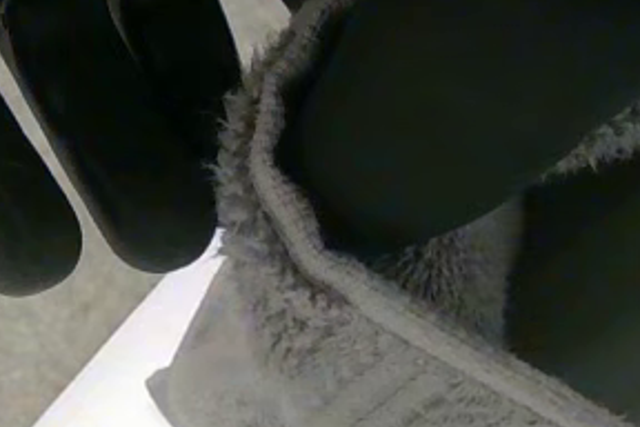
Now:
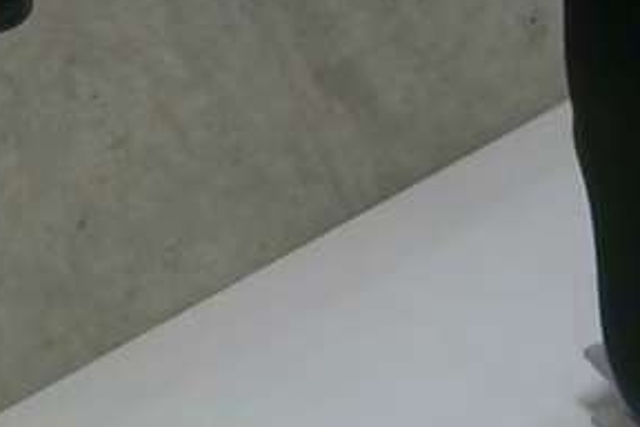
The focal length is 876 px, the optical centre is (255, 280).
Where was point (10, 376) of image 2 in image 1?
[60, 352]
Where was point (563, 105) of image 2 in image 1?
out of view
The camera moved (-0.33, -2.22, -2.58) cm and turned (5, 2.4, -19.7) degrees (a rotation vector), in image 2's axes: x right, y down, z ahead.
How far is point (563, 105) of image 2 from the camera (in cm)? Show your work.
Match in image 1: out of view, so can't triangulate
Estimated depth ≈ 76.5 cm
